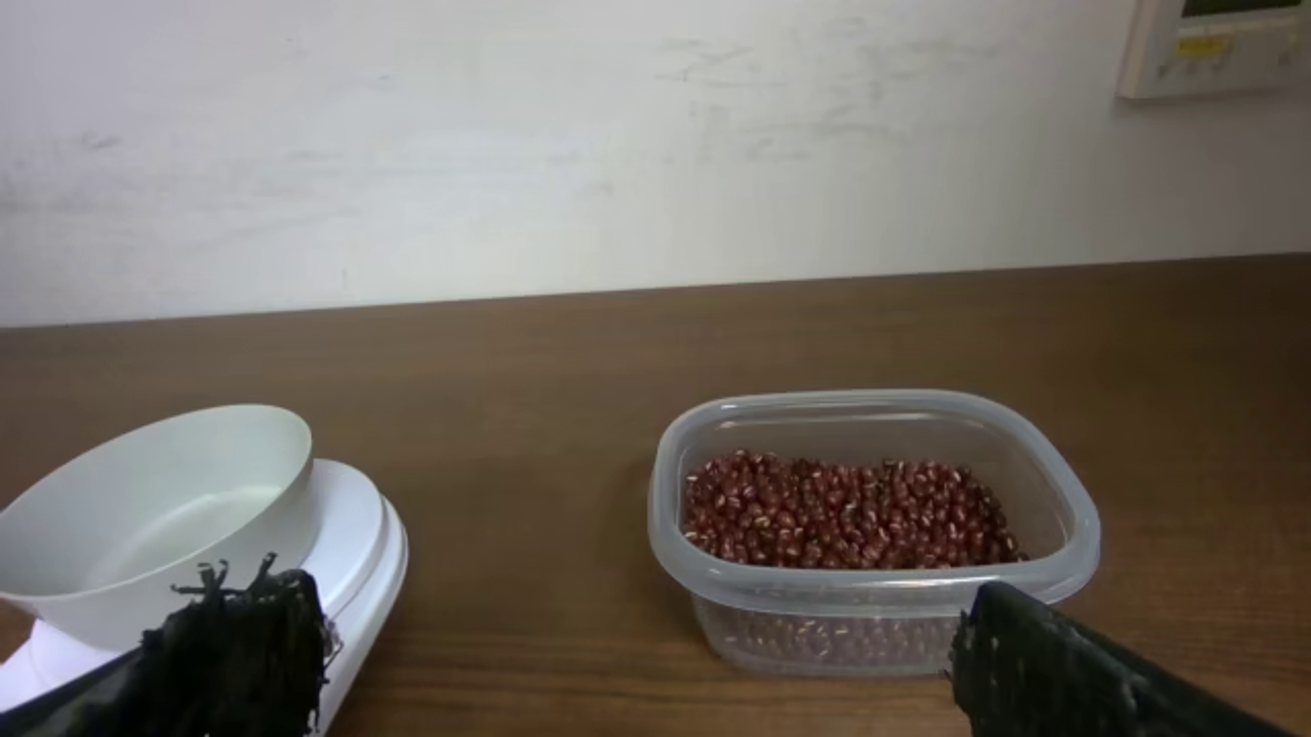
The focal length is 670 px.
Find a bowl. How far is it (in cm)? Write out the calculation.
Position in the image: (793, 623)
Edge pixels: (650, 534), (1098, 534)
Apparent size = 1098 - 650 = 448 px
Physical size ≈ 15.6 cm
Depth = focal length * physical size / apparent size = 670 * 15.6 / 448 = 23.3 cm
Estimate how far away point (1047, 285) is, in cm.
56.2
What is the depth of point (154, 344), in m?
0.616
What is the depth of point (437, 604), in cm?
31.7
